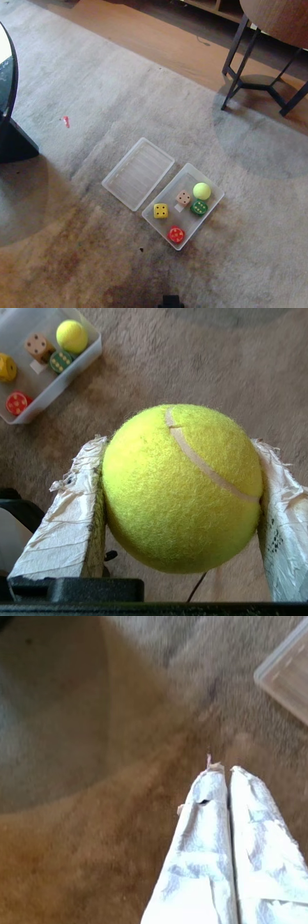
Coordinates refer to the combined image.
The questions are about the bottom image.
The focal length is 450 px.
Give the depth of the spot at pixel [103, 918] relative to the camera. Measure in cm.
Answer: About 65 centimeters
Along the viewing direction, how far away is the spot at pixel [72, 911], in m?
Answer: About 0.66 meters
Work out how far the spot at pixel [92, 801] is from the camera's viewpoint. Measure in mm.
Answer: About 702 millimeters
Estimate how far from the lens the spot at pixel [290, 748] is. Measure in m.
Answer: About 0.70 meters
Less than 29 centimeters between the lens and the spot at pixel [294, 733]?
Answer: Nope
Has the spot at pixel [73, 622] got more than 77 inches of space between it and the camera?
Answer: Nope
